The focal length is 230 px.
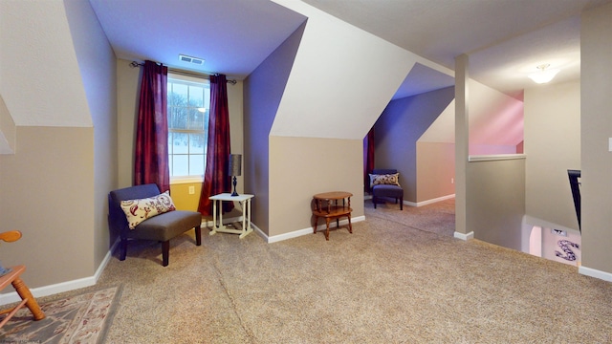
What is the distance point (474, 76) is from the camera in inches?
152

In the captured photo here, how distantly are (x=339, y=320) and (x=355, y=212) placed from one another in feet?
7.68

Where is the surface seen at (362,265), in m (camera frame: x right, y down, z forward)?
(0.56, 0.91, 2.26)

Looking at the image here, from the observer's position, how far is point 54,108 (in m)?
1.71

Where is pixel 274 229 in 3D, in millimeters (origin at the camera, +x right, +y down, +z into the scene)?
(-393, 731, 2916)

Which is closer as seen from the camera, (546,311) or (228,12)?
(546,311)

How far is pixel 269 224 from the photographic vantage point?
2873mm

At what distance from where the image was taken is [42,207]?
1760 millimetres

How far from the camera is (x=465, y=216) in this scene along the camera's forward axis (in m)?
2.91

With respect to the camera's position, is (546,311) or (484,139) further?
(484,139)

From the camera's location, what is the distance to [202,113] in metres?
3.54

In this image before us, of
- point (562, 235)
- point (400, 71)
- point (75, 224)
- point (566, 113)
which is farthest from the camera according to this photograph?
point (562, 235)

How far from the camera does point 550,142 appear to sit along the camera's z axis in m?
4.12

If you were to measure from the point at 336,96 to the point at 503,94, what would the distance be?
416cm

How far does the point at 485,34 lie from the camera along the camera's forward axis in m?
2.54

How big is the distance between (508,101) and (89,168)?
23.2 ft

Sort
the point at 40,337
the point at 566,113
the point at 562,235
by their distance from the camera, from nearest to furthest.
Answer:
the point at 40,337, the point at 566,113, the point at 562,235

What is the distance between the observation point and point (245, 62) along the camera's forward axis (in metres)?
3.03

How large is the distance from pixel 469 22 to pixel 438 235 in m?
2.48

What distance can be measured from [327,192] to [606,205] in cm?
264

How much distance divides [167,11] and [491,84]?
16.8 ft

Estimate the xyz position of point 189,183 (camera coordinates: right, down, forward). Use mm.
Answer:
(-1690, 174, 3355)

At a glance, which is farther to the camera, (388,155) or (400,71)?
(388,155)
